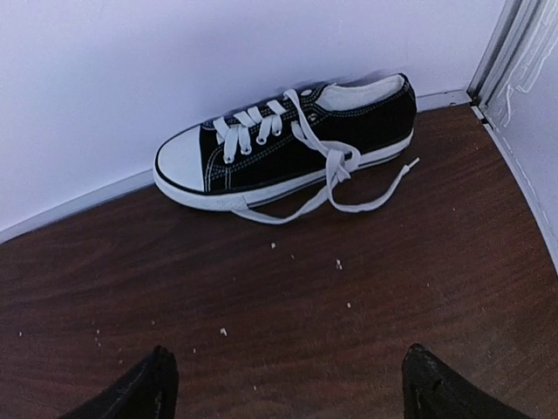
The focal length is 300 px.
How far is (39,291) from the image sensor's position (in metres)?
0.261

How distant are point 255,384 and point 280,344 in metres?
0.041

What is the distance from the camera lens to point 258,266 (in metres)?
0.251

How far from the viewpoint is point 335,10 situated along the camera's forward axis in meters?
0.192

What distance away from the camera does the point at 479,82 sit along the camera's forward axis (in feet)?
0.963

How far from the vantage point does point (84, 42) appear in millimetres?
157

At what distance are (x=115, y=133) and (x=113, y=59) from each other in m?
0.083

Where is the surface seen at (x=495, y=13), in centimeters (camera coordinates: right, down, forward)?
(21.5, -19.7, 20.0)

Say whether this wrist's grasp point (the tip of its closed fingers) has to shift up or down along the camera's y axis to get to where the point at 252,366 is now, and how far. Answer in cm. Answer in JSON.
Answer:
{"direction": "down", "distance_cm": 7.5}

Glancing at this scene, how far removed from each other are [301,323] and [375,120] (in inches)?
7.32

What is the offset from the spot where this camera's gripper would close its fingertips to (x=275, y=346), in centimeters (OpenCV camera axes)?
(-0.8, 5.7, 13.0)

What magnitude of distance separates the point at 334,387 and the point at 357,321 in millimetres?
57

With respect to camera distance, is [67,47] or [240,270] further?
[240,270]

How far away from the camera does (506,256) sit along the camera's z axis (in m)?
0.225

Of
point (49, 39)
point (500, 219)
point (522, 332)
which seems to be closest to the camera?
point (49, 39)

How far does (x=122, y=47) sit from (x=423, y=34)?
25.8cm

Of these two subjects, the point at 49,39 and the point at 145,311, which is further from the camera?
the point at 145,311

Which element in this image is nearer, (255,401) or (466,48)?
(255,401)

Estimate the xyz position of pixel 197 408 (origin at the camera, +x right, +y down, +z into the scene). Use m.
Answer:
(-0.073, 0.171, 0.205)

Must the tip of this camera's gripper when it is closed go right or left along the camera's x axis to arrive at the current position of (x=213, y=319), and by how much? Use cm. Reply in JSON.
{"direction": "left", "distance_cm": 6.2}

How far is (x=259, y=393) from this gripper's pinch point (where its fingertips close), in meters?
0.151

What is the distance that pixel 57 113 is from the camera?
0.654ft

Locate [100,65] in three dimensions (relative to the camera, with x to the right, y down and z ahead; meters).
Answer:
(-0.141, -0.109, 0.180)

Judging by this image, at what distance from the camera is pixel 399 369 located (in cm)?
20.2

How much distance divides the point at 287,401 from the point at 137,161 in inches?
10.74

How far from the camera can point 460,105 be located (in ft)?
0.979

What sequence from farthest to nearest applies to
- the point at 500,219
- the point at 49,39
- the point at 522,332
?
1. the point at 500,219
2. the point at 522,332
3. the point at 49,39
